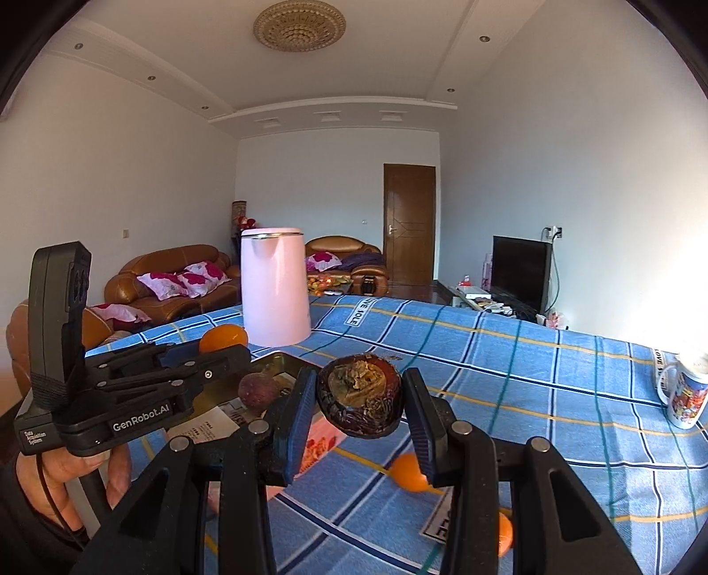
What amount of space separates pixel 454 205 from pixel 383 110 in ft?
5.72

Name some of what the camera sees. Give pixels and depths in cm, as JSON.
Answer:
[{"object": "dark wrinkled fruit", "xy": [359, 396], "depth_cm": 10.2}]

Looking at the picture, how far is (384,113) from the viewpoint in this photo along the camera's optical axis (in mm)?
3293

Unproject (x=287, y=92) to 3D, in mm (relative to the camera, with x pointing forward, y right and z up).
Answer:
(2703, -922, 2810)

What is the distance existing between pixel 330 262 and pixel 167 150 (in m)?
2.72

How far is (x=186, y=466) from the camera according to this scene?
5.3 cm

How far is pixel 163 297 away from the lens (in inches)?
73.20

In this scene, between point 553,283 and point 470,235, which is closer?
point 553,283

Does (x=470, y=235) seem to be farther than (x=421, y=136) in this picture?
No

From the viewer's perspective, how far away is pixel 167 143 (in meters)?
2.31

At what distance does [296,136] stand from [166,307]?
11.999 feet

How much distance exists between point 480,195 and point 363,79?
199.0cm

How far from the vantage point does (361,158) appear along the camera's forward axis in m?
4.02

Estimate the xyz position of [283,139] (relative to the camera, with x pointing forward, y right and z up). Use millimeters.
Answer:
(3909, -1259, 2834)

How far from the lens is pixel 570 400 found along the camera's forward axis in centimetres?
27.8

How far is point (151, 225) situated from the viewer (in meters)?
2.38

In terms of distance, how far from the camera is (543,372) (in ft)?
1.11

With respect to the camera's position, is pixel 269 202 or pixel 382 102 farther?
pixel 269 202
